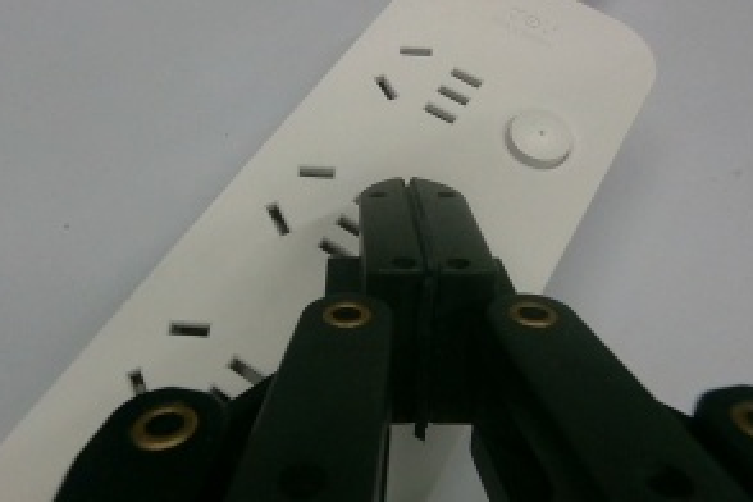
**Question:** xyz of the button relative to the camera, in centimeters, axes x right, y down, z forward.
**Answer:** [3.8, -2.8, 12.5]

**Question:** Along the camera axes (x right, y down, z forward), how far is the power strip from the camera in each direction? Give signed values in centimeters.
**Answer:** [2.6, -3.8, 13.2]

